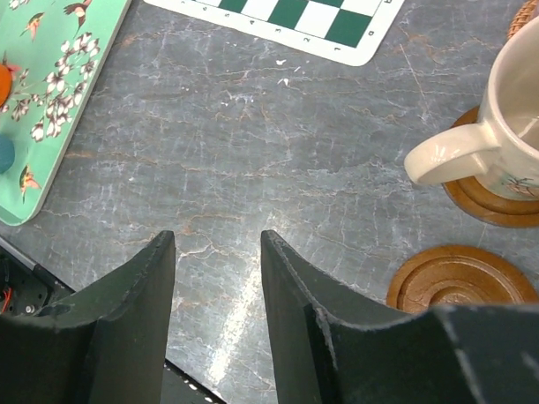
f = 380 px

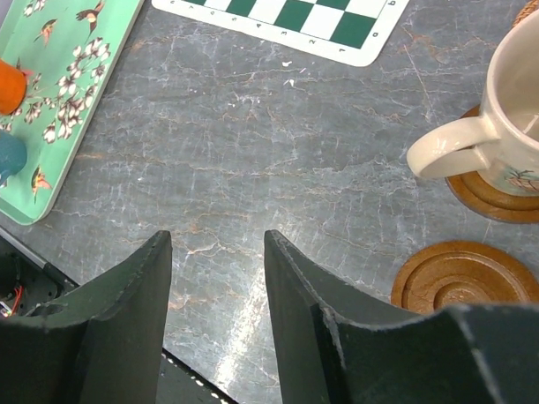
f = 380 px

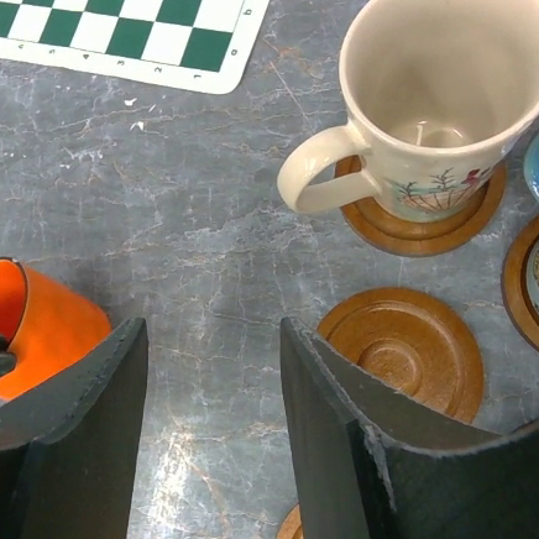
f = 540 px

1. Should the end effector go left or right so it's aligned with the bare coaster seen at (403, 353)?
right
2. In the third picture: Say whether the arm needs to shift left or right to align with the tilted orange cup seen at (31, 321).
left
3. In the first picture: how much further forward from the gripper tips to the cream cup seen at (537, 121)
~15.0 cm
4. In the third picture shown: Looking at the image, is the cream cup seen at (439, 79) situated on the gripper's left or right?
right
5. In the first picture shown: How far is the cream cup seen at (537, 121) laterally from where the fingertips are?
right: 24.9 cm
